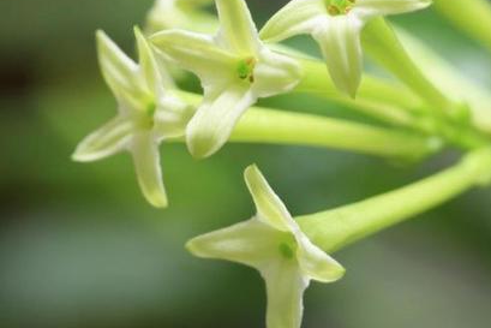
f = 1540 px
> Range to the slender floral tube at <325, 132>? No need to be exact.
5 inches
